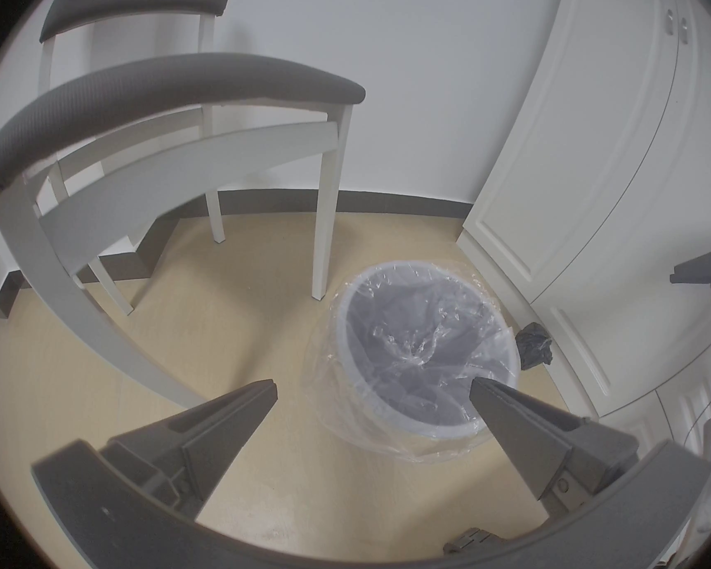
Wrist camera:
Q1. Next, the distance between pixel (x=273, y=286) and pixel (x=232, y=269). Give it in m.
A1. 0.134m

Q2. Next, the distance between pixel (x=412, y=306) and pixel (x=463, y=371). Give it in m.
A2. 0.140m

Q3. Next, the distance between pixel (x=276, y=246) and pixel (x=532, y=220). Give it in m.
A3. 0.774m

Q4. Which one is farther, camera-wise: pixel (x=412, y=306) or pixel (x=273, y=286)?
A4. Pixel (x=273, y=286)

